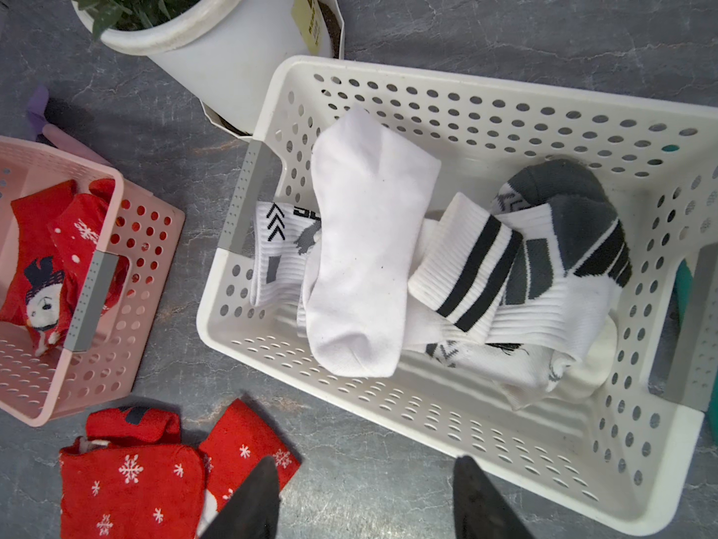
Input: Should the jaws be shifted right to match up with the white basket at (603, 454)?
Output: yes
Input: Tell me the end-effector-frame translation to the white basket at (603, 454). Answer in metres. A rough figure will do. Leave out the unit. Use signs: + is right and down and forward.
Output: (0.15, 0.09, 0.08)
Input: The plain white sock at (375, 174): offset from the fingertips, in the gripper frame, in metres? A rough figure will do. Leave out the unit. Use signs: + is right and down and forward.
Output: (0.01, -0.05, 0.18)
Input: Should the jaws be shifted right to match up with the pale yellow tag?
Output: no
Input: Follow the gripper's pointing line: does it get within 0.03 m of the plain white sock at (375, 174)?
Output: no
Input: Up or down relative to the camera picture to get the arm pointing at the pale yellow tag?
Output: up
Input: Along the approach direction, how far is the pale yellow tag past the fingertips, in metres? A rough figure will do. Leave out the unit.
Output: 0.26
